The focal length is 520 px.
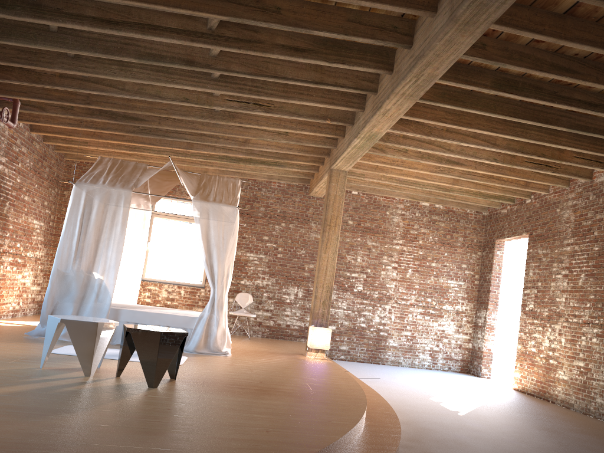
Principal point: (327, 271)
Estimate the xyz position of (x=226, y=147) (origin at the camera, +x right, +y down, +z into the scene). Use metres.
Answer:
(-1.80, -2.18, 9.13)

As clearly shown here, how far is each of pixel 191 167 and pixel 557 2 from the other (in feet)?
26.1

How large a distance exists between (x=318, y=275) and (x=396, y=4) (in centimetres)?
492

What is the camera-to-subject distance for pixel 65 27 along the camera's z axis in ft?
17.7

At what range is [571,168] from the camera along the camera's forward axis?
8.39m

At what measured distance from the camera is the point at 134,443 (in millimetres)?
2914

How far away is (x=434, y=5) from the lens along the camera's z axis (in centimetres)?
426

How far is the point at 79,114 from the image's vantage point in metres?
7.60

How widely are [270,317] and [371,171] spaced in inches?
146

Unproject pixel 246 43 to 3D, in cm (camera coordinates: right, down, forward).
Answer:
(-82, -225, 514)

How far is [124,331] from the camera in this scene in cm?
462

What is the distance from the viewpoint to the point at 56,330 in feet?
16.1

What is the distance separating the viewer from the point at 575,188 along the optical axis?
8856 millimetres

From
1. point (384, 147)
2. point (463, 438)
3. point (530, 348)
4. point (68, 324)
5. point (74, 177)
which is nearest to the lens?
point (68, 324)

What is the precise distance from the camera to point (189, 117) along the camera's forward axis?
7314 mm

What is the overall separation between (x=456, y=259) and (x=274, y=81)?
22.3ft

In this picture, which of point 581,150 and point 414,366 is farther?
point 414,366

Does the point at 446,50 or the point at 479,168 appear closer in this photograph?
the point at 446,50

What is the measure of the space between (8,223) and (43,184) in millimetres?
1457

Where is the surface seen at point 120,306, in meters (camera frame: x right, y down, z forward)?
(-2.98, 0.50, 7.46)

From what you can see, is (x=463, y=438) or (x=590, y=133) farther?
(x=590, y=133)

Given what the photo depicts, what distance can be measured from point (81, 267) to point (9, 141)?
2606 mm

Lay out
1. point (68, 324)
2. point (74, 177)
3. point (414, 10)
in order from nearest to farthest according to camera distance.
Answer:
point (414, 10)
point (68, 324)
point (74, 177)
